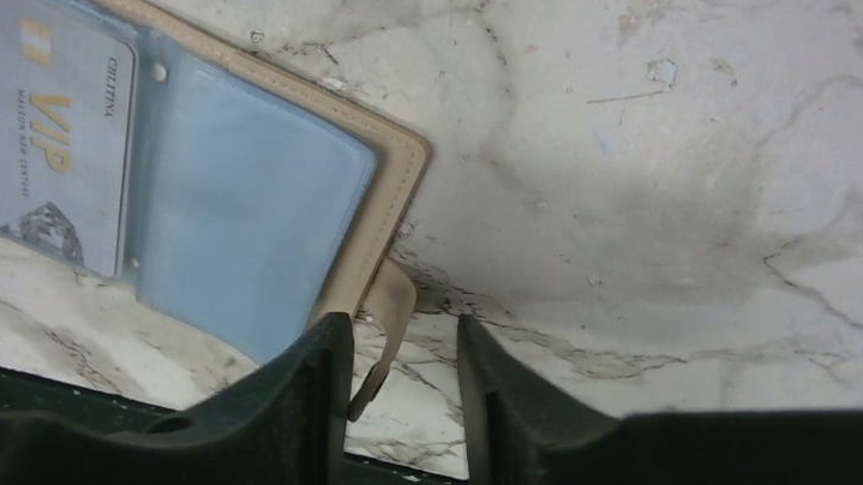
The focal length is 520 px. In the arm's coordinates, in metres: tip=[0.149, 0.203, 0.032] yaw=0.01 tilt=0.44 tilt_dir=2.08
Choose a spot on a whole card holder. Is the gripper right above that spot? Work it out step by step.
Whole card holder: at (127, 147)
Spot straight below the gripper: (419, 288)
Offset right in the picture ≈ -0.087 m
Offset up in the picture ≈ 0.045 m
Picture right, in the arm's axes = (cos(yaw), sin(yaw)) = (cos(0.01), sin(0.01)) = (1.000, 0.010)
Picture up, in the arm's axes = (-sin(yaw), cos(yaw)) = (-0.010, 1.000)
Move = offset right × picture right + offset up × picture up = -0.087 × (1.000, 0.010) + 0.045 × (-0.010, 1.000) = (-0.087, 0.044) m
Target = tip + move = (0.149, 0.203) + (-0.087, 0.044) = (0.062, 0.247) m
Length of the move = √((-0.087)² + 0.044²) = 0.097 m
Lined up (within 0.02 m)? 0.097 ≥ 0.02, so no
